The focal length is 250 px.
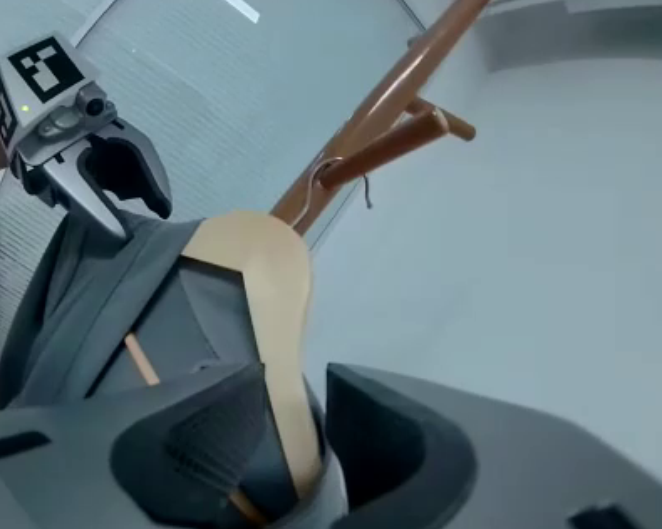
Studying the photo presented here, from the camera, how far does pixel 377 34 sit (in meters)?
0.613

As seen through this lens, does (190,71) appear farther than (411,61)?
Yes

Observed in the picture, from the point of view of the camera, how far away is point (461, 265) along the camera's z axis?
2.146 ft

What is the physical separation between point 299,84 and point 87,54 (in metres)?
0.558

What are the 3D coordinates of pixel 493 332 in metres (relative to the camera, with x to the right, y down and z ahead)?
(0.365, 0.155, 0.527)

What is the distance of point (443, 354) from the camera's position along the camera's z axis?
583 mm

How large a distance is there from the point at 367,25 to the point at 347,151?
30.26 inches

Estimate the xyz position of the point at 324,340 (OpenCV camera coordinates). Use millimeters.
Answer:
(-18, 243, 796)

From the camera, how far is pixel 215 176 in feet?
1.992

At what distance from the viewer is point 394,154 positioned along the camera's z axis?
135 mm

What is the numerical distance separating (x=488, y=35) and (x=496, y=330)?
3.876 ft

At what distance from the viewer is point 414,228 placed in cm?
78.5

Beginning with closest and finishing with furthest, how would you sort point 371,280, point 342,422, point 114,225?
1. point 342,422
2. point 114,225
3. point 371,280

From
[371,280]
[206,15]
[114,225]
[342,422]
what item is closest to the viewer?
[342,422]

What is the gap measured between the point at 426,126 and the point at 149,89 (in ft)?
2.198

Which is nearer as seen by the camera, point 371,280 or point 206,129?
point 206,129

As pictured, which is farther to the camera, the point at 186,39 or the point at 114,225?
the point at 186,39

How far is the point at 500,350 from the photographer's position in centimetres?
49.6

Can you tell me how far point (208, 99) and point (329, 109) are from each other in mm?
342

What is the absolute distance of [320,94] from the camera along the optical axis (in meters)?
0.632

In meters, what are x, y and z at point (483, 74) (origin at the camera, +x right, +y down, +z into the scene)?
(0.676, -0.778, 0.841)

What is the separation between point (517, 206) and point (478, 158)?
0.226m

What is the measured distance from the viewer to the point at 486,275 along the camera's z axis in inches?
23.56
